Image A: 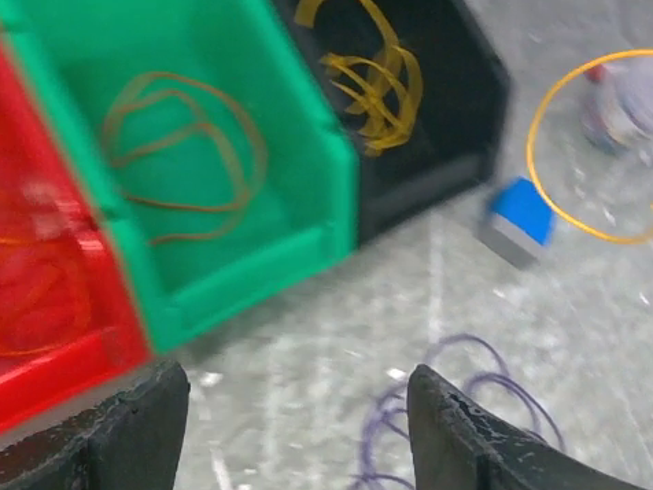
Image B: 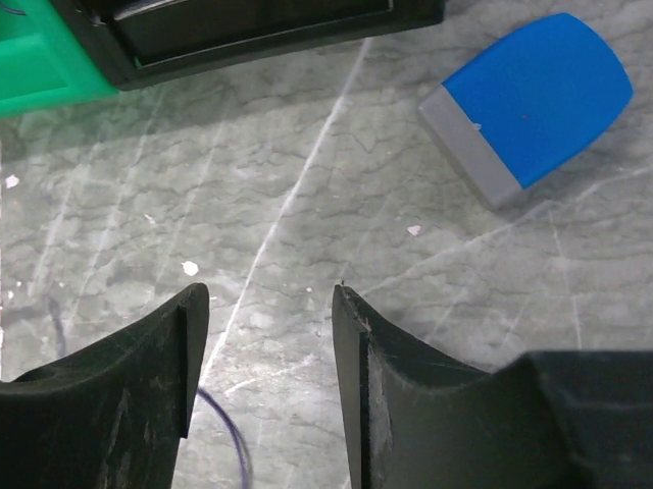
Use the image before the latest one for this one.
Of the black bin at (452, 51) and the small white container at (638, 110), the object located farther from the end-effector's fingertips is the small white container.
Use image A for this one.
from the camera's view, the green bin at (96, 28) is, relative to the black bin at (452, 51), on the left.
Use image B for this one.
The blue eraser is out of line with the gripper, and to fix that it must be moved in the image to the left.
